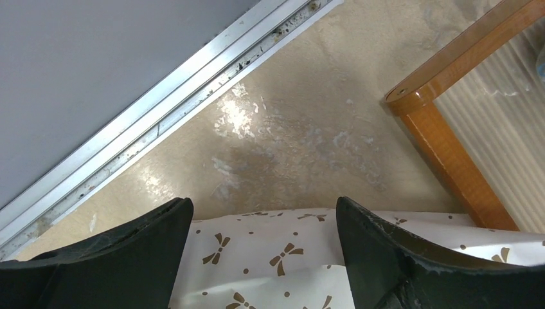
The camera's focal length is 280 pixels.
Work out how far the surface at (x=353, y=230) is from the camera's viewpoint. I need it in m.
0.118 metres
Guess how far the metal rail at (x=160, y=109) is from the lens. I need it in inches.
8.4 inches
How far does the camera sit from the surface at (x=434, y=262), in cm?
6.3 centimetres
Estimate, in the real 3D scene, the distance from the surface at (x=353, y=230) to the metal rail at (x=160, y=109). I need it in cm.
16.9 centimetres
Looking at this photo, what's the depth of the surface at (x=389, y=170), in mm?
201 millimetres
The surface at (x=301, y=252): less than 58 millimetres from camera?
no
